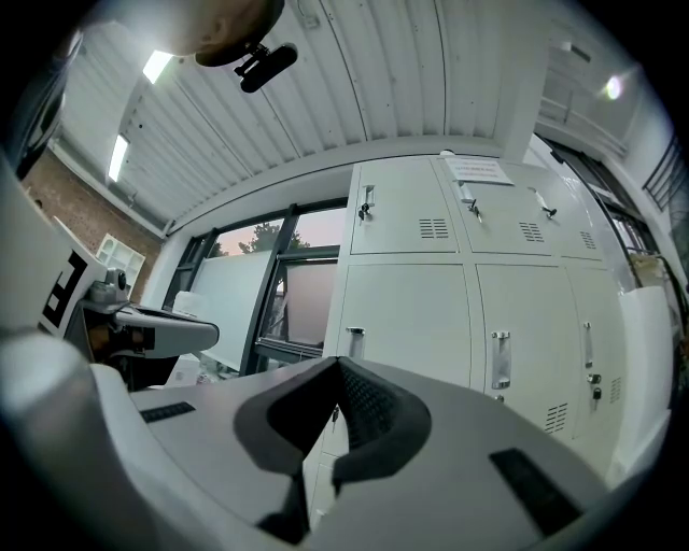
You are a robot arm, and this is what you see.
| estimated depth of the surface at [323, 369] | 0.09 m |
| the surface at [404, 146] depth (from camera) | 1.14 m |
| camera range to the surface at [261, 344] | 1.15 m |
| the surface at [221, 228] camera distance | 2.28 m |
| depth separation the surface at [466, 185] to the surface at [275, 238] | 1.32 m |
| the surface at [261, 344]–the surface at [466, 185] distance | 1.51 m |
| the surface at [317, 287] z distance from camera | 1.36 m |
